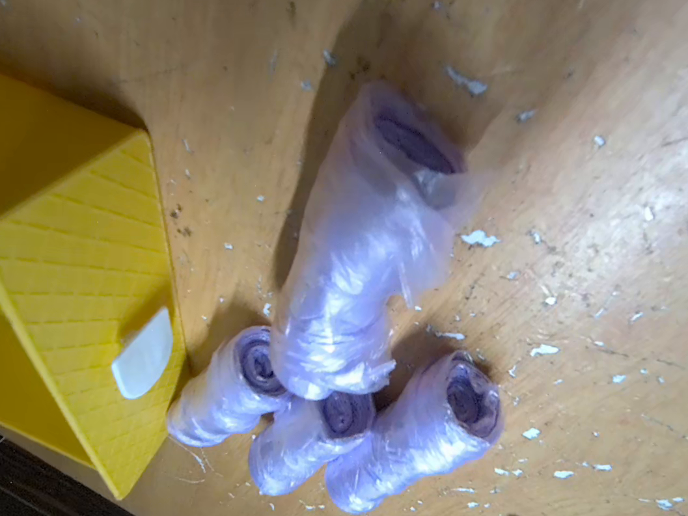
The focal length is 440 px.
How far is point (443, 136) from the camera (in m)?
0.12
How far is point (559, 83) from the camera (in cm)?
10.7
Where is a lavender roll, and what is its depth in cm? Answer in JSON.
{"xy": [439, 427], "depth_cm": 15.8}
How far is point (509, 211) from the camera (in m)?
0.13
